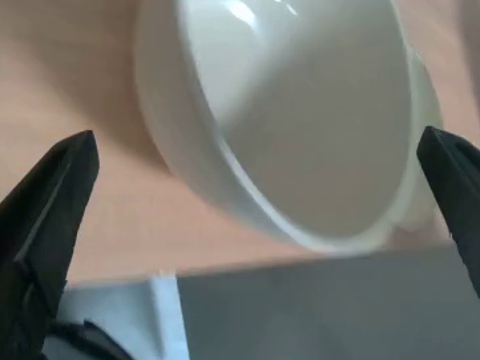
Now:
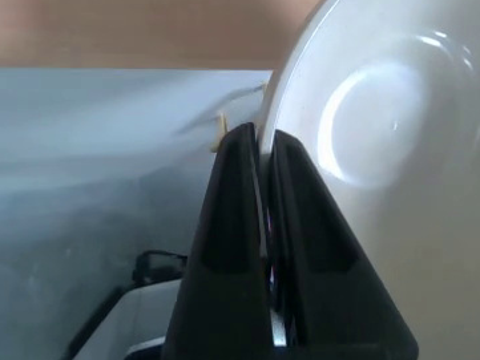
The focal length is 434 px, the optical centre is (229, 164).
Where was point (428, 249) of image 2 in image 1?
out of view
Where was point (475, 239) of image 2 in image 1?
out of view
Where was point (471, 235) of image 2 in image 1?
out of view
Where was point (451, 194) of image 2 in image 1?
out of view
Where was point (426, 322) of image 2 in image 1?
out of view
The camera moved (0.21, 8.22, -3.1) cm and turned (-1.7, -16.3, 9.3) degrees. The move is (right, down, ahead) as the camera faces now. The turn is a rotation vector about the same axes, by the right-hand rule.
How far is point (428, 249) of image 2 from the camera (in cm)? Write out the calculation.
In image 1: out of view, so can't triangulate
Depth by eye ≈ 16.5 cm
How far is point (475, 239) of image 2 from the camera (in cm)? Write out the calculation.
In image 1: out of view, so can't triangulate
Depth by eye ≈ 16.2 cm
